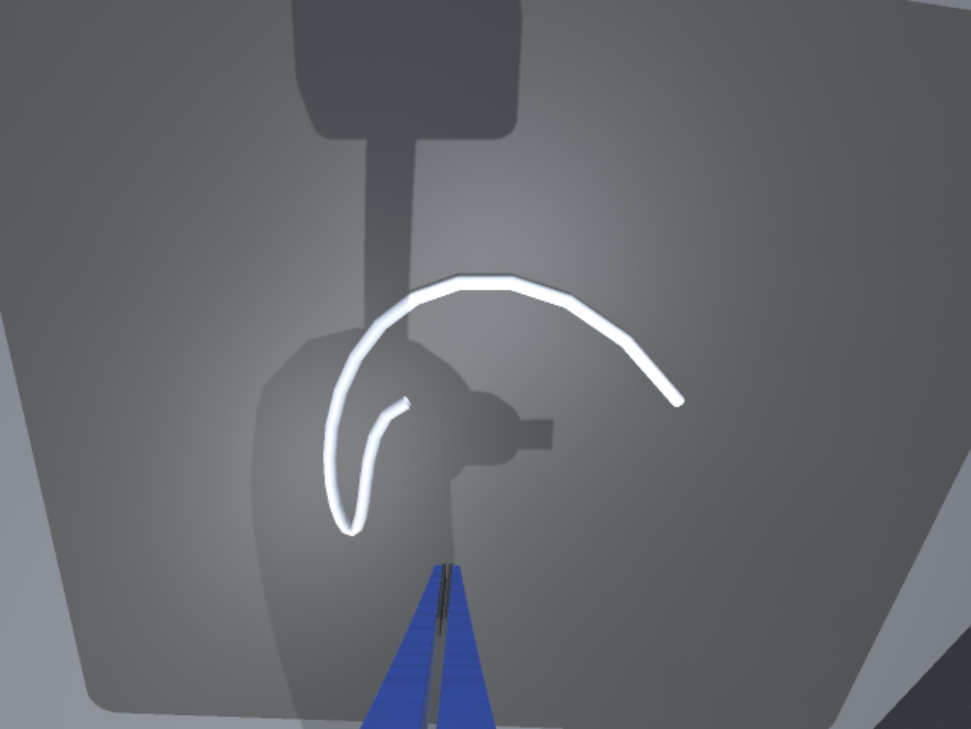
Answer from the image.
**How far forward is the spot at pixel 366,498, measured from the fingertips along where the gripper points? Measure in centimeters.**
~6.6 centimeters

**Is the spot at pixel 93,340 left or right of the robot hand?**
left

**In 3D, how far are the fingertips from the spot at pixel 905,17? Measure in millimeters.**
~243 millimeters

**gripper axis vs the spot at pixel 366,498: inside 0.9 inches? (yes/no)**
no

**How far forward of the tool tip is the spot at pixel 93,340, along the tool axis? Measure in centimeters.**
~6.7 centimeters

